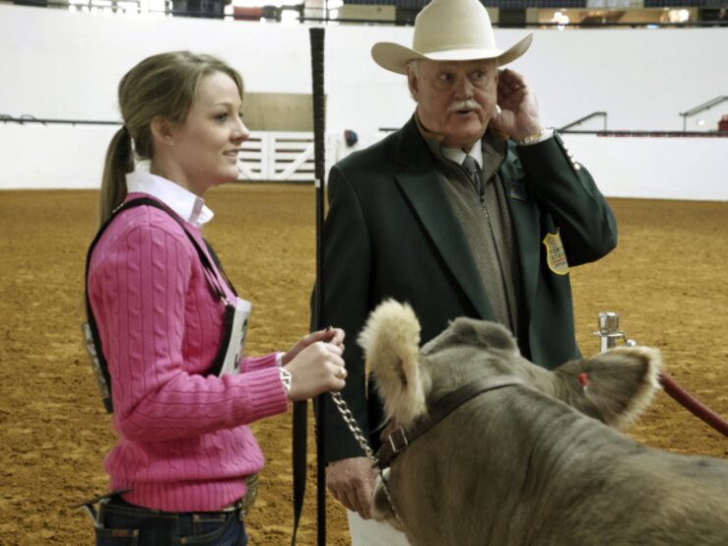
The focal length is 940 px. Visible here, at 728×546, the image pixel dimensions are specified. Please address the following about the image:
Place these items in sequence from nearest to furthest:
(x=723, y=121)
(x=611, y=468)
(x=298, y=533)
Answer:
(x=611, y=468)
(x=298, y=533)
(x=723, y=121)

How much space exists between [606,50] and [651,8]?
12.0ft

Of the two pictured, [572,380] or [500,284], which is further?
[500,284]

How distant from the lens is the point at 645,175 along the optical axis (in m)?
20.5

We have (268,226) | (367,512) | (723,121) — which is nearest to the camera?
(367,512)

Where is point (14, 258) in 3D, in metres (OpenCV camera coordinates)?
(-3.80, -0.16, 10.22)

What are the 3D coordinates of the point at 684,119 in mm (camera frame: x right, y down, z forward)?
(7971, -3814, 23178)

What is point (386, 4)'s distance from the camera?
2765 cm

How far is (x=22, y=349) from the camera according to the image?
658 cm

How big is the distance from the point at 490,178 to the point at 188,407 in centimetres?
119

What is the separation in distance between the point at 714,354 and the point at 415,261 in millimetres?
4826

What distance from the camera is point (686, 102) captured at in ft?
76.6

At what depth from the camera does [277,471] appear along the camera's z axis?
4443mm

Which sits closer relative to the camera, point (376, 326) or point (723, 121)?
point (376, 326)

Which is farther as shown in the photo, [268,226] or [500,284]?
[268,226]

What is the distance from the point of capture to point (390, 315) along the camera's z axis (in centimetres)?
156

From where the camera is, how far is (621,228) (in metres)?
14.2

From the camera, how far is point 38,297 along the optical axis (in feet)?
27.2

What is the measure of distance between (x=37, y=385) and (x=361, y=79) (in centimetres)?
2013

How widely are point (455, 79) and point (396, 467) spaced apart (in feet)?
3.68

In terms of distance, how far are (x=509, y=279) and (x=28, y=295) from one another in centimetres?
679

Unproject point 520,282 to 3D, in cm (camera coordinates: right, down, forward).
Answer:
(42, 3, 249)

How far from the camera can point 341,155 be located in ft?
80.0
